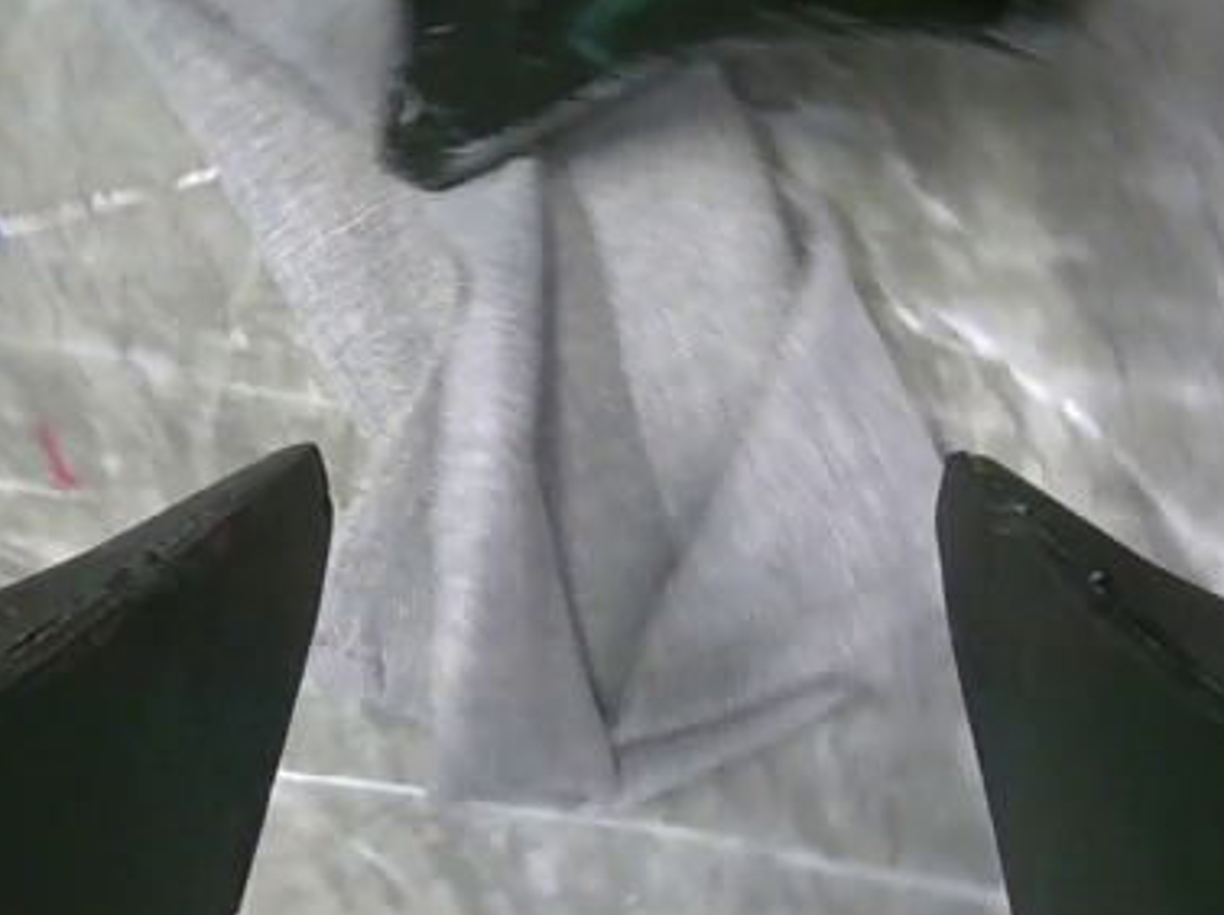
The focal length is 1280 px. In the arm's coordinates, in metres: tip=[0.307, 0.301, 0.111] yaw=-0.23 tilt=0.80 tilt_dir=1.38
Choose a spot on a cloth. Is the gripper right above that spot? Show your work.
Cloth: at (634, 530)
Where the gripper would land: (670, 385)
Gap right in the picture ≈ -0.007 m
Gap up in the picture ≈ -0.029 m
Picture right, in the arm's axes = (cos(yaw), sin(yaw)) = (cos(-0.23), sin(-0.23)) = (0.974, -0.228)
Picture up, in the arm's axes = (-sin(yaw), cos(yaw)) = (0.228, 0.974)
Move = gap right * picture right + gap up * picture up = -0.007 * (0.974, -0.228) + (-0.029) * (0.228, 0.974) = (-0.013, -0.027) m
Goal = tip + move = (0.307, 0.301) + (-0.013, -0.027) = (0.294, 0.274) m
Distance to move = sqrt((-0.013)^2 + (-0.027)^2) = 0.030 m
Lined up (within 0.02 m)? 0.030 >= 0.02, so no
